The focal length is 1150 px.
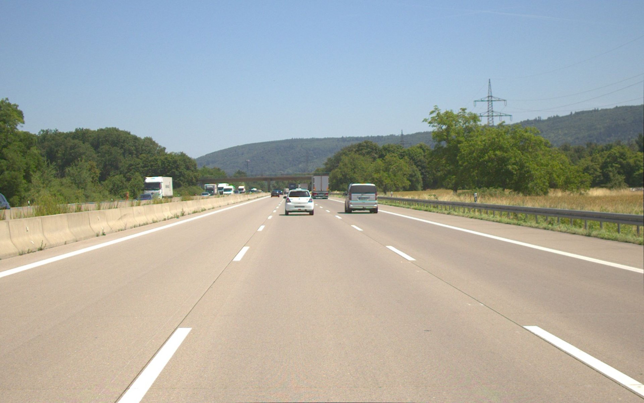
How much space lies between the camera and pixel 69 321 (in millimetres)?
13287

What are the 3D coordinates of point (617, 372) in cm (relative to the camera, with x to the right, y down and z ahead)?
(248, 145, 958)

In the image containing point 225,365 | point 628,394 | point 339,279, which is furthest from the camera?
point 339,279

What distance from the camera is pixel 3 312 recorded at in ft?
46.7

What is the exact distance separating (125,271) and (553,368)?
41.4 feet

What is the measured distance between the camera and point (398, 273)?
20.6m

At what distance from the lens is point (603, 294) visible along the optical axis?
54.1ft

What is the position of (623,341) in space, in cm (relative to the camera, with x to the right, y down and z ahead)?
(302, 142, 1143)

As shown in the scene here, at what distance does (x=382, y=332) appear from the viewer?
479 inches

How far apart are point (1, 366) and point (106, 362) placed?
90 cm

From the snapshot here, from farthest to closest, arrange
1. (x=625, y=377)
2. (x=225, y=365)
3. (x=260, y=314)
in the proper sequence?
(x=260, y=314) > (x=225, y=365) > (x=625, y=377)

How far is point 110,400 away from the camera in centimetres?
830

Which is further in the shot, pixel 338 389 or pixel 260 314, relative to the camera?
pixel 260 314

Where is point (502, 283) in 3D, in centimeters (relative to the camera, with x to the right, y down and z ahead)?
(292, 137, 1840)

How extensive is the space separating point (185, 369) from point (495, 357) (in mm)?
2847

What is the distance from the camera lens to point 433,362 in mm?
10080

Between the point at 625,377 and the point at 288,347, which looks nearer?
the point at 625,377

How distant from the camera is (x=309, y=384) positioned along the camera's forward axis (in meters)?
9.06

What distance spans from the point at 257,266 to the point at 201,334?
1020cm

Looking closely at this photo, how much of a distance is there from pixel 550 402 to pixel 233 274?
40.2 ft

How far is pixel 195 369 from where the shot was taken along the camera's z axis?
987 centimetres

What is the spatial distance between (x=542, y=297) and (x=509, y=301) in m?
0.90

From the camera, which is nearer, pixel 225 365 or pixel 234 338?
pixel 225 365
